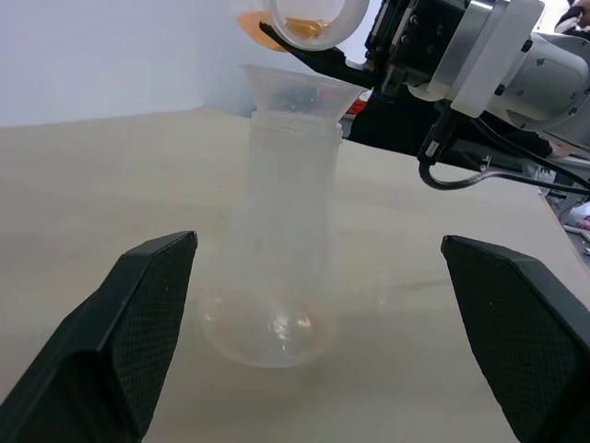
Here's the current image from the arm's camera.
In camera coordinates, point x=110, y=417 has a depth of 6.2 cm.
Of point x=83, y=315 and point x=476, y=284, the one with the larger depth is point x=476, y=284.
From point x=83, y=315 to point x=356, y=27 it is 18.8 cm.
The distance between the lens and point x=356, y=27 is 18.9 cm.
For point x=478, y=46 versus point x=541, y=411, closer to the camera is point x=541, y=411.
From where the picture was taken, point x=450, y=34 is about 17.3 cm away.
